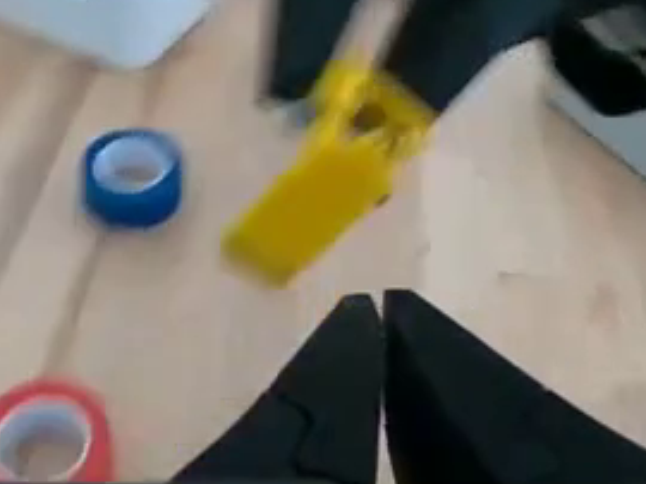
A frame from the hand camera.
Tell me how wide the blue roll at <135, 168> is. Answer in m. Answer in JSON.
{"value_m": 0.057}
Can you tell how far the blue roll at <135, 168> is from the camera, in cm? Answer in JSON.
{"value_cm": 46.9}
